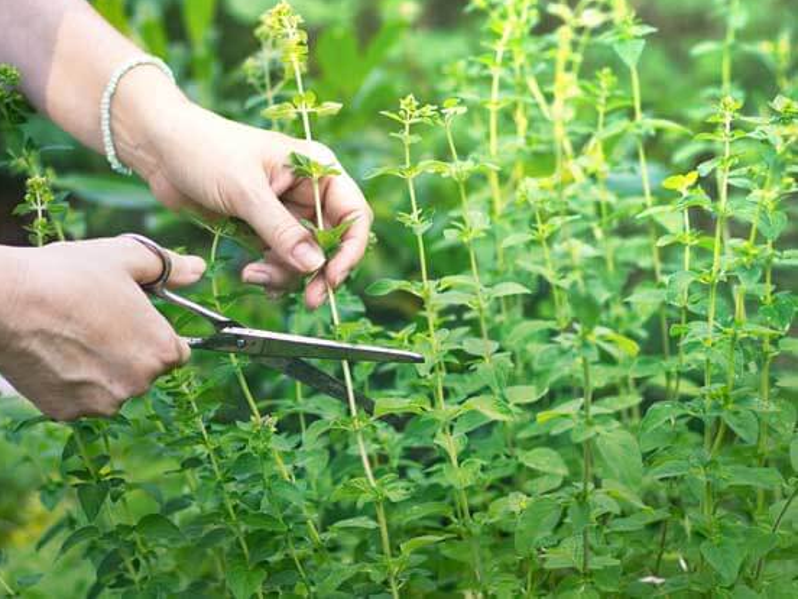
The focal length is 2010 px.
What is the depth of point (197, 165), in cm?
114.0
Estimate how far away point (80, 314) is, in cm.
97.9
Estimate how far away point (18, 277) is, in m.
0.96
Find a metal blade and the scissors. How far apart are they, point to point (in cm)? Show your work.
Metal blade: pixel (295, 347), depth ≈ 109.1 cm
Scissors: pixel (273, 340), depth ≈ 108.6 cm
Gap across the image ≈ 1.2 cm
Depth gap = 109.1 − 108.6 = 0.5 cm
Total distance = √(gap across the image² + depth gap²) = √(1.2² + 0.5²) = 1.3 cm
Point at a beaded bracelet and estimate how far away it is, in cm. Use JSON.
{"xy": [109, 100], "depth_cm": 119.0}
